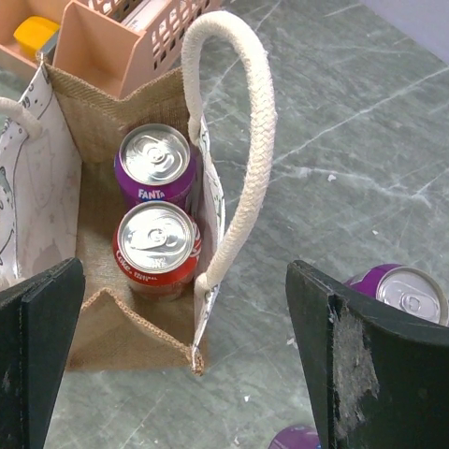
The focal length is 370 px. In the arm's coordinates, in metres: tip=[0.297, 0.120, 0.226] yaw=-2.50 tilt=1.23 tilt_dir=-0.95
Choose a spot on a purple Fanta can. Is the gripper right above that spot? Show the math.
Purple Fanta can: pixel (298, 434)
Going straight down, the gripper lands at: (181, 315)
Gap right in the image ≈ 0.098 m
Gap up in the image ≈ -0.097 m
Image right, in the arm's axes = (cos(yaw), sin(yaw)) = (cos(-2.50), sin(-2.50)) = (-0.801, -0.598)
Image up, in the arm's axes = (-sin(yaw), cos(yaw)) = (0.598, -0.801)
Move = gap right * image right + gap up * image up = 0.098 * (-0.801, -0.598) + (-0.097) * (0.598, -0.801) = (-0.137, 0.019) m
Goal = tip + move = (0.297, 0.120) + (-0.137, 0.019) = (0.160, 0.139) m
Length of the move = sqrt((-0.137)^2 + 0.019^2) = 0.138 m
Lined up (within 0.02 m)? 0.138 >= 0.02, so no
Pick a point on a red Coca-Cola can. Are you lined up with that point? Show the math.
Red Coca-Cola can: pixel (157, 242)
Going straight down, the gripper lands at: (181, 315)
Gap right in the image ≈ -0.020 m
Gap up in the image ≈ 0.039 m
Image right, in the arm's axes = (cos(yaw), sin(yaw)) = (cos(-2.50), sin(-2.50)) = (-0.801, -0.598)
Image up, in the arm's axes = (-sin(yaw), cos(yaw)) = (0.598, -0.801)
Move = gap right * image right + gap up * image up = -0.020 * (-0.801, -0.598) + 0.039 * (0.598, -0.801) = (0.039, -0.019) m
Goal = tip + move = (0.297, 0.120) + (0.039, -0.019) = (0.336, 0.101) m
Length of the move = sqrt(0.039^2 + (-0.019)^2) = 0.043 m
Lined up (within 0.02 m)? 0.043 >= 0.02, so no
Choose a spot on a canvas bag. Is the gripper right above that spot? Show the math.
Canvas bag: pixel (59, 208)
Going straight down, the gripper lands at: (181, 315)
Gap right in the image ≈ -0.115 m
Gap up in the image ≈ 0.091 m
Image right, in the arm's axes = (cos(yaw), sin(yaw)) = (cos(-2.50), sin(-2.50)) = (-0.801, -0.598)
Image up, in the arm's axes = (-sin(yaw), cos(yaw)) = (0.598, -0.801)
Move = gap right * image right + gap up * image up = -0.115 * (-0.801, -0.598) + 0.091 * (0.598, -0.801) = (0.147, -0.004) m
Goal = tip + move = (0.297, 0.120) + (0.147, -0.004) = (0.444, 0.116) m
Length of the move = sqrt(0.147^2 + (-0.004)^2) = 0.147 m
Lined up (within 0.02 m)? 0.147 >= 0.02, so no
